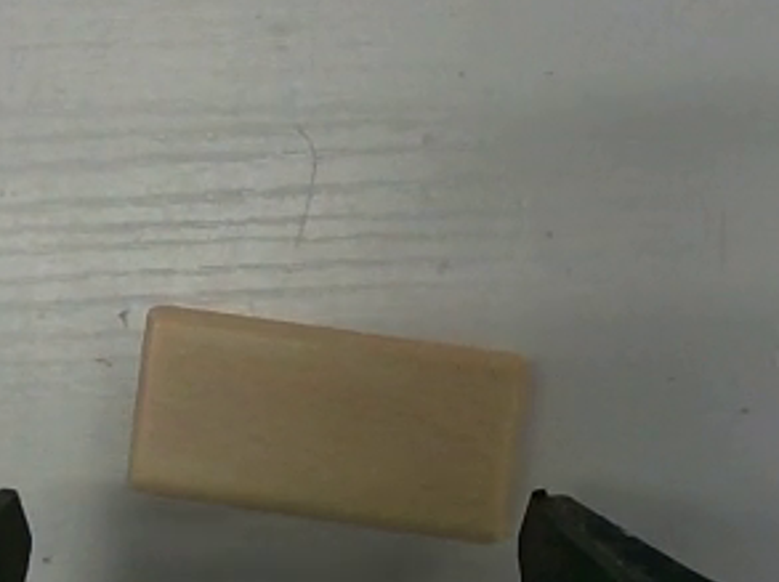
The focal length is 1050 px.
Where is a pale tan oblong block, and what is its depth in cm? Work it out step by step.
Location: (267, 415)
Endpoints: (139, 398), (515, 449)
Size in pixels = √((515 − 139)² + (449 − 398)²) = 379 px
Real size ≈ 6.0 cm
Distance from the camera = focal length × real size / size in pixels = 1050 × 6.0 / 379 = 16.6 cm
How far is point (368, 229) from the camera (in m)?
0.172
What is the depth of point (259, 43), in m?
0.173
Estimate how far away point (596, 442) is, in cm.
17.1
